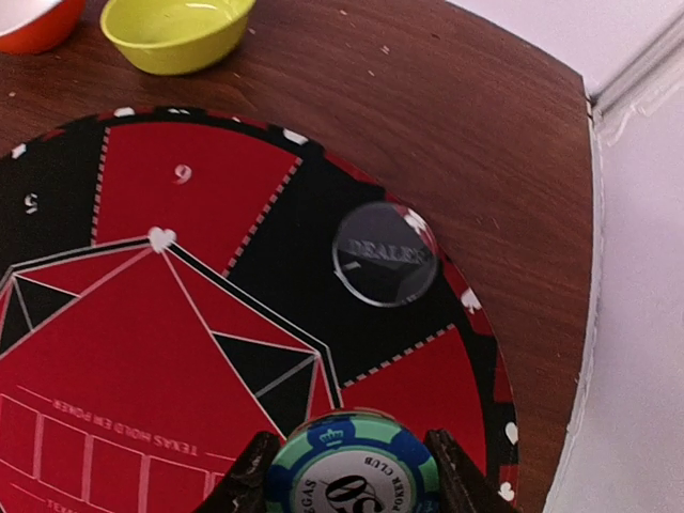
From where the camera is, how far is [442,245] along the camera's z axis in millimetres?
225

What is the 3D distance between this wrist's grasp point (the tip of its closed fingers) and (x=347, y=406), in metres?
0.096

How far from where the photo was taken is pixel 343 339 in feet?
0.638

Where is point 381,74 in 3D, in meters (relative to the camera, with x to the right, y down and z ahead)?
(0.027, -0.140, 0.261)

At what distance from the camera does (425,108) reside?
0.846 feet

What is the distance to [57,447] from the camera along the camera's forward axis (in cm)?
14.3

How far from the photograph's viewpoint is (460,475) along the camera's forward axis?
63 millimetres

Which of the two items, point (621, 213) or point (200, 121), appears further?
point (621, 213)

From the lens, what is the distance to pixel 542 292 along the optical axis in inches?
9.04

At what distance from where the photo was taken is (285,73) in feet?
0.805

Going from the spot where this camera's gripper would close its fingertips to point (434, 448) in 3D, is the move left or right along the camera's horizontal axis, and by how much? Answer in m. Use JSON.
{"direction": "right", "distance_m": 0.019}

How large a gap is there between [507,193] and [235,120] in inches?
7.82

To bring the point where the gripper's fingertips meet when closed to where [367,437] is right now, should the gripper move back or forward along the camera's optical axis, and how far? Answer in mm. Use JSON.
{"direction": "back", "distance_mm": 24}

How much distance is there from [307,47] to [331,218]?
0.151 metres

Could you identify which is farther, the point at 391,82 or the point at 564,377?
the point at 391,82

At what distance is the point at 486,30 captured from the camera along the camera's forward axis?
0.313 m

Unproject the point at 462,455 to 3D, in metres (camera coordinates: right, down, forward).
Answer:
(0.026, 0.045, 0.070)

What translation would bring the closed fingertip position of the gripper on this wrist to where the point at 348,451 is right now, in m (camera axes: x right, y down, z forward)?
(-0.001, -0.014, -0.024)

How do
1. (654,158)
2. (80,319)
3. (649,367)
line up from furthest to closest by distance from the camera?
1. (654,158)
2. (649,367)
3. (80,319)

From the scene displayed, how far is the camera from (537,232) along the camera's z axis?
244mm

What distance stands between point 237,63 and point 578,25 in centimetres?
34.9

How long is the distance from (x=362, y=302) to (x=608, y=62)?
0.394 m

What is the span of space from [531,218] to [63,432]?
0.342m

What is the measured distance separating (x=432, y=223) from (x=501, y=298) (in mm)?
68

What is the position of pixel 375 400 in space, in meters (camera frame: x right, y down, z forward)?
(0.016, 0.080, 0.188)

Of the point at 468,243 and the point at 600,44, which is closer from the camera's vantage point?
the point at 468,243

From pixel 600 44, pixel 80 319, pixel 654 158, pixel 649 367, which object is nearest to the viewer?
pixel 80 319
